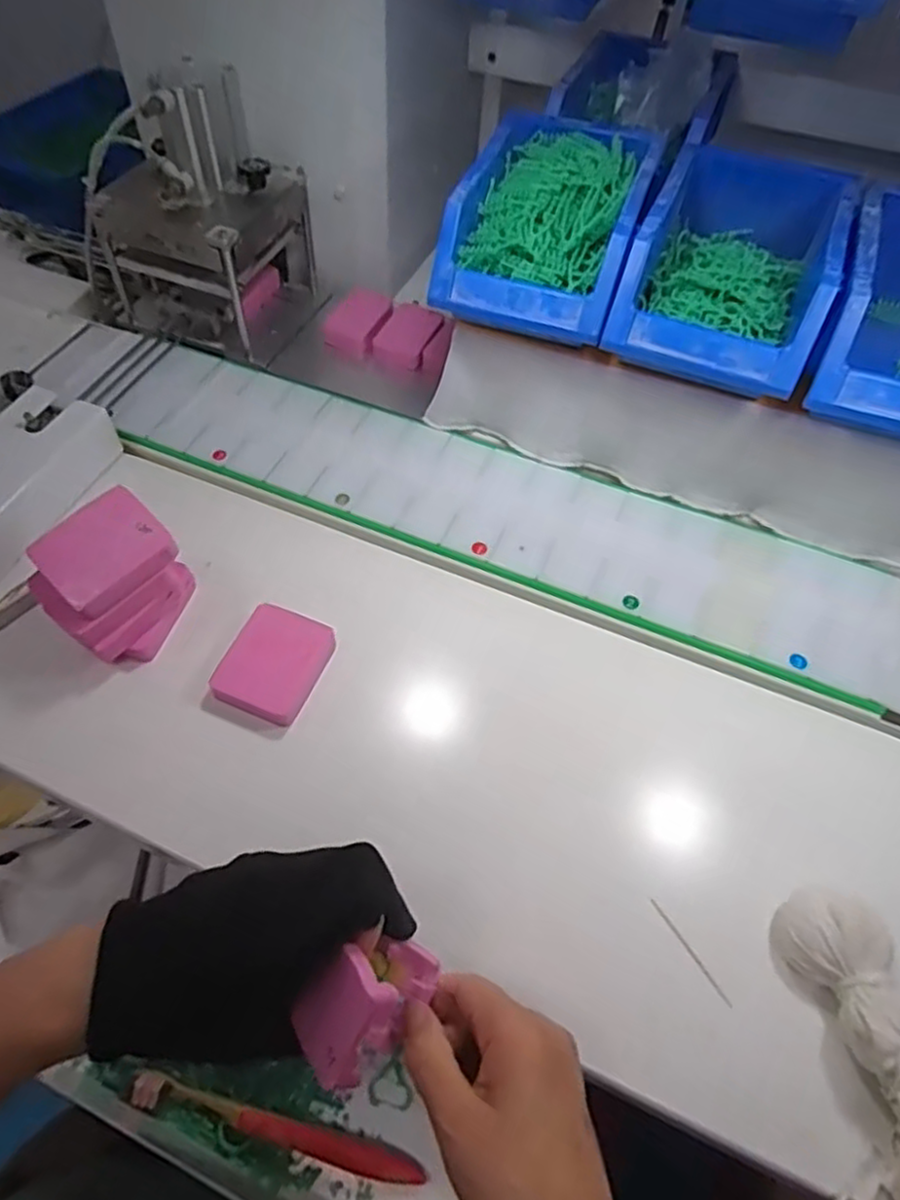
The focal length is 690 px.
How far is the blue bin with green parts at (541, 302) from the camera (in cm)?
49.9
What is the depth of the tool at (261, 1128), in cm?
40.9
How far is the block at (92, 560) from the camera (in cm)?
42.5
